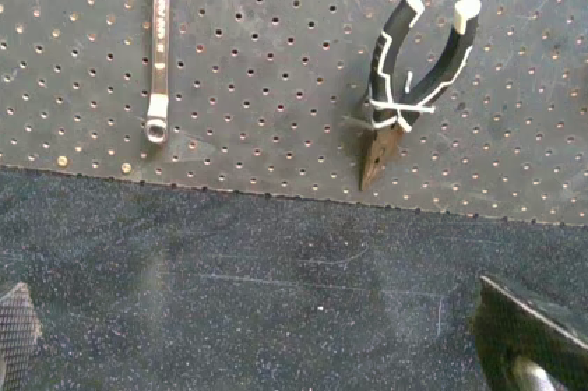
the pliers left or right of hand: Right
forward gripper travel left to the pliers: 22.8 centimeters
